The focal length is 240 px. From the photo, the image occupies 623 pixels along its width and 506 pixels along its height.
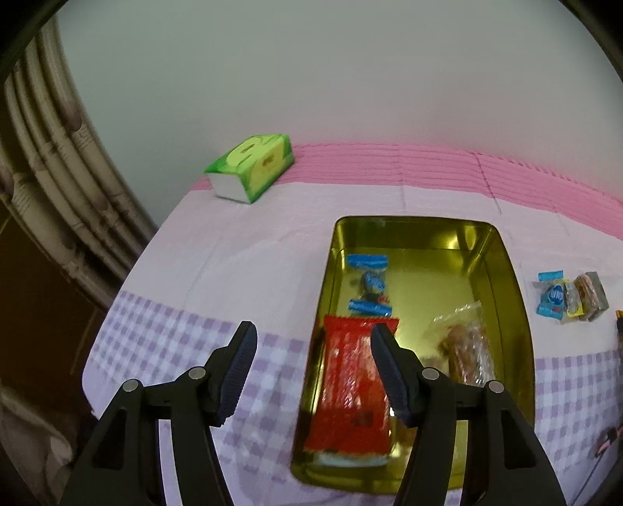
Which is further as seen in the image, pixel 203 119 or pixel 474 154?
pixel 203 119

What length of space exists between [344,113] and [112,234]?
89.1cm

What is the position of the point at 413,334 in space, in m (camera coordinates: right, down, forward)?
(0.091, 0.064, 0.195)

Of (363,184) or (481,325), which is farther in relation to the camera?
(363,184)

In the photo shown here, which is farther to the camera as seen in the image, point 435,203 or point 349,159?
point 349,159

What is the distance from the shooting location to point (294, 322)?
22.5 centimetres

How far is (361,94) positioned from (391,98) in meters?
0.055

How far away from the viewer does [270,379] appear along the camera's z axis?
19.3cm

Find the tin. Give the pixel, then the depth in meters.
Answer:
[510,295], 0.158 meters

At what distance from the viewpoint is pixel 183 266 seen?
303 mm

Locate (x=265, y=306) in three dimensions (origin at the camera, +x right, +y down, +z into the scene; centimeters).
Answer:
(-4.7, 4.5, 24.0)

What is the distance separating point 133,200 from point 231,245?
30.58 inches

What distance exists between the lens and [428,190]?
309mm

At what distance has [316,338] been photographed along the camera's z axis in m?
0.171

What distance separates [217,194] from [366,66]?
1.150ft

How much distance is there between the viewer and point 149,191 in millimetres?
705

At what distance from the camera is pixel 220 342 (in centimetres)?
22.2

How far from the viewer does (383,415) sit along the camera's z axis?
13.6 cm
